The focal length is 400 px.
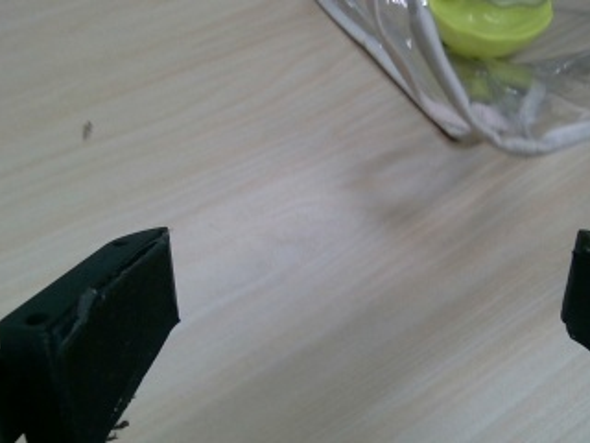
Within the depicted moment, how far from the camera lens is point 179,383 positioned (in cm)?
20.7

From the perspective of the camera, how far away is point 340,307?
218 mm

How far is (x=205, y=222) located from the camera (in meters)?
0.247

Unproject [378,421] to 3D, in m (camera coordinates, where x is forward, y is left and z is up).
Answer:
(0.192, -0.041, -0.098)

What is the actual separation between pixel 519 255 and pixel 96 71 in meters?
0.320

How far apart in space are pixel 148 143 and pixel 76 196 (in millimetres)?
55

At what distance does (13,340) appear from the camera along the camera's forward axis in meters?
0.060

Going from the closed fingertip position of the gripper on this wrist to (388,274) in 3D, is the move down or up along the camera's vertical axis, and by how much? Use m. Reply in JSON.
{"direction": "down", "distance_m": 0.022}

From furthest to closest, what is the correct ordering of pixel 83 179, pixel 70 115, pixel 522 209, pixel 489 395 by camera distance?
1. pixel 70 115
2. pixel 83 179
3. pixel 522 209
4. pixel 489 395

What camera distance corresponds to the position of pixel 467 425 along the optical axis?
0.615 feet

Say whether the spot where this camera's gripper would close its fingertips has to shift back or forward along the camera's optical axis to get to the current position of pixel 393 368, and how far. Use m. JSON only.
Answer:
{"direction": "forward", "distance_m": 0.090}

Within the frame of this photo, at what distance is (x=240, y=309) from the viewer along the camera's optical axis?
22.1 cm

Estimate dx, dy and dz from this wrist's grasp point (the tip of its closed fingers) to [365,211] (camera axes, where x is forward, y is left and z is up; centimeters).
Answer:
(13.1, -2.4, 1.4)

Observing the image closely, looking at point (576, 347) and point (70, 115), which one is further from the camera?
point (70, 115)

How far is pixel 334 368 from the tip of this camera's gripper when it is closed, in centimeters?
11.4

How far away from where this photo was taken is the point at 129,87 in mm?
301

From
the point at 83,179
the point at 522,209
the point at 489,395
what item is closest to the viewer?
the point at 489,395

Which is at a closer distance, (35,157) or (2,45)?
(35,157)

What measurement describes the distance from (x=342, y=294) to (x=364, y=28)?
0.216 meters

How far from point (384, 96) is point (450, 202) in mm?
94

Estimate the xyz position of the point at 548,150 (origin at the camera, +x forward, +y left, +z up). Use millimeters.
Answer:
(144, -97, 27)

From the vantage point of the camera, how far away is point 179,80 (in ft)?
0.991

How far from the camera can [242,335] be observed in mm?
215

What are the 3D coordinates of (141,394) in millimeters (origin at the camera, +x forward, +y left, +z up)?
(206, 76, -86)

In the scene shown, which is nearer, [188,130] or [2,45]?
[188,130]

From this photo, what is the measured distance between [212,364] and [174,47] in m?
0.241
